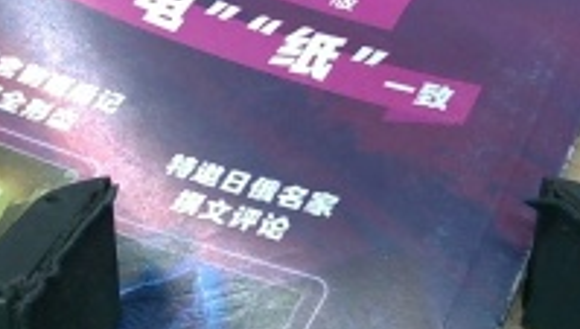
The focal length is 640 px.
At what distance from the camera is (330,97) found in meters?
0.120

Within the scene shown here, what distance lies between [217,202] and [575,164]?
0.216 feet

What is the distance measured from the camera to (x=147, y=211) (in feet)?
0.352

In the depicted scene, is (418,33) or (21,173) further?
(418,33)

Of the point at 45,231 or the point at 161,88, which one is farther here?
the point at 161,88

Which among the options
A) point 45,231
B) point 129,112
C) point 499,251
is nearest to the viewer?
point 45,231

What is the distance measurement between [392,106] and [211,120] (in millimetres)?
34

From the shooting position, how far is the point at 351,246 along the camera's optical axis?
0.104 metres

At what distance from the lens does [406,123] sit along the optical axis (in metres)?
0.117

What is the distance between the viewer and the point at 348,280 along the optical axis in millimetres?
100

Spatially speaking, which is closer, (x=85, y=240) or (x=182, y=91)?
(x=85, y=240)

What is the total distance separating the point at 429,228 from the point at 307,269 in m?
0.022

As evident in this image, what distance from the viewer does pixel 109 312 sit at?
8.3 cm

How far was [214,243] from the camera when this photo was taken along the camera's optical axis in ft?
0.345

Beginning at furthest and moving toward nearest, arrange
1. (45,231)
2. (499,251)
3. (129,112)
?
(129,112)
(499,251)
(45,231)

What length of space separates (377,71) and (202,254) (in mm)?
50

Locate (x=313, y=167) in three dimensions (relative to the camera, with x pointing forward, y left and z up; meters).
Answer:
(0.112, -0.004, -0.001)

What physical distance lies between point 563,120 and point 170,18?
79 mm

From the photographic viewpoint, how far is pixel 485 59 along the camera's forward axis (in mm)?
124

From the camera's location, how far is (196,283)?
9.7 centimetres

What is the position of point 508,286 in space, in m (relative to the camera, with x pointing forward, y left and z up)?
(0.093, -0.032, -0.018)

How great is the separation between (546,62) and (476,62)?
13 mm

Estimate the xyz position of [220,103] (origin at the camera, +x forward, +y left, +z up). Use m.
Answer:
(0.120, 0.013, 0.012)
